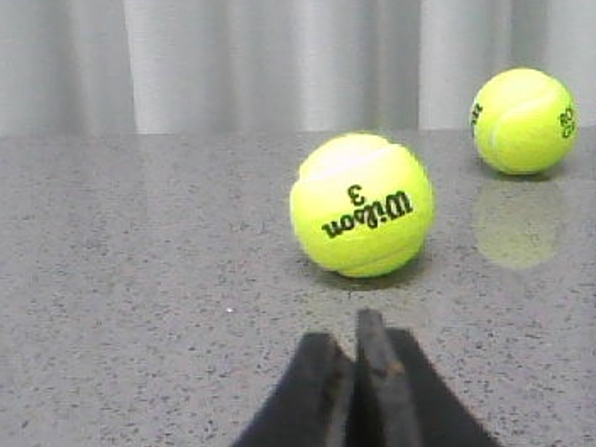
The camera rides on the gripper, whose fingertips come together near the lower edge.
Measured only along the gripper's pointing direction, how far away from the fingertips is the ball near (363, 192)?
About 24.0 cm.
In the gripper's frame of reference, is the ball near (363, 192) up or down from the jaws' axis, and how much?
Down by 5.1 cm.
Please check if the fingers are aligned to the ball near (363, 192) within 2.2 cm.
Nope.
